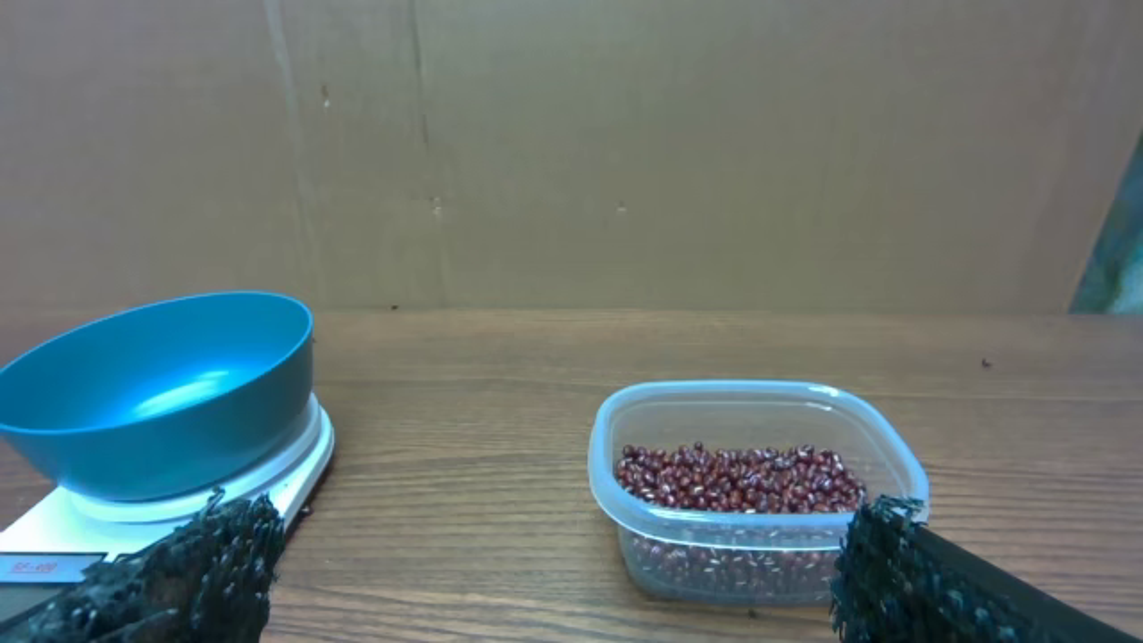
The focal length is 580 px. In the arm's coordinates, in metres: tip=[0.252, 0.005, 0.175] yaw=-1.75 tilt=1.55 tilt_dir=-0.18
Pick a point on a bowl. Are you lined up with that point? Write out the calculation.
Bowl: at (711, 556)
Going straight down, the gripper lands: below the image
Offset right in the image ≈ 0.063 m
Offset up in the image ≈ 0.121 m
Image right, in the arm's axes = (cos(yaw), sin(yaw)) = (cos(-1.75), sin(-1.75)) = (-0.178, -0.984)
Image up, in the arm's axes = (-sin(yaw), cos(yaw)) = (0.984, -0.178)
Move = offset right × image right + offset up × image up = 0.063 × (-0.178, -0.984) + 0.121 × (0.984, -0.178) = (0.108, -0.084) m
Target = tip + move = (0.252, 0.005) + (0.108, -0.084) = (0.360, -0.079) m
Distance to move = √(0.108² + (-0.084)²) = 0.137 m
Lined up (within 0.02 m)? 0.137 ≥ 0.02, so no
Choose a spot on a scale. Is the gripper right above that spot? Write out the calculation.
Scale: at (77, 529)
Going straight down, the gripper lands: below the image
Offset right in the image ≈ -0.277 m
Offset up in the image ≈ 0.168 m
Image right, in the arm's axes = (cos(yaw), sin(yaw)) = (cos(-1.75), sin(-1.75)) = (-0.178, -0.984)
Image up, in the arm's axes = (-sin(yaw), cos(yaw)) = (0.984, -0.178)
Move = offset right × image right + offset up × image up = -0.277 × (-0.178, -0.984) + 0.168 × (0.984, -0.178) = (0.215, 0.243) m
Target = tip + move = (0.252, 0.005) + (0.215, 0.243) = (0.467, 0.248) m
Distance to move = √(0.215² + 0.243²) = 0.324 m
Lined up (within 0.02 m)? 0.324 ≥ 0.02, so no
